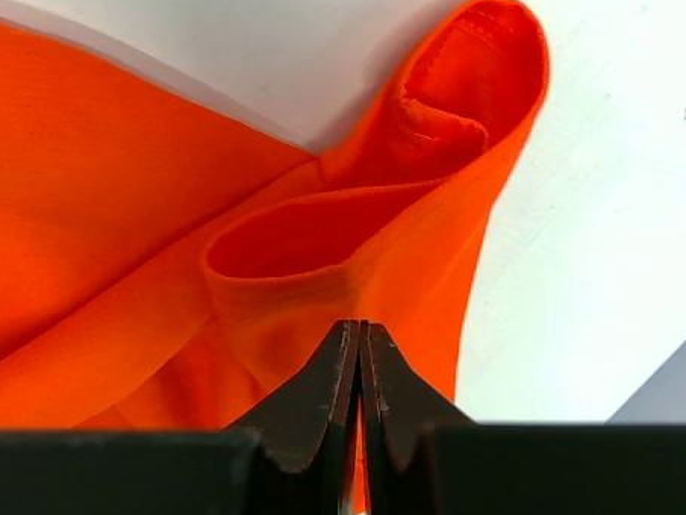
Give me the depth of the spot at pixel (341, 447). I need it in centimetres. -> 7.7 cm.
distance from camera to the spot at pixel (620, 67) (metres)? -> 0.215 m.
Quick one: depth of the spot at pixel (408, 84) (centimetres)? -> 17.2 cm.
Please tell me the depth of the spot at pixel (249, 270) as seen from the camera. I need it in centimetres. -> 16.7 cm.
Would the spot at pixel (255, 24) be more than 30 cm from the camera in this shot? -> No.
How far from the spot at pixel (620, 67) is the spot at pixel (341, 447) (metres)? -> 0.196 m.
